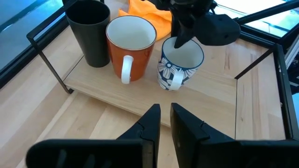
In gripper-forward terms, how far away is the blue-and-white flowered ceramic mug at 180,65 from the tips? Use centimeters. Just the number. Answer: 19.4
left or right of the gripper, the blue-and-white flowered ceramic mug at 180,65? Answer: right
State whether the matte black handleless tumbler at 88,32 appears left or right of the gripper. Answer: left
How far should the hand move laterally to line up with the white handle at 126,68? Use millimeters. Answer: 52 to the left
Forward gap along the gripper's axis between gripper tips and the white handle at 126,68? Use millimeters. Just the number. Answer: 158
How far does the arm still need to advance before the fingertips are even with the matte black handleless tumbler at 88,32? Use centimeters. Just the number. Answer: 18.7
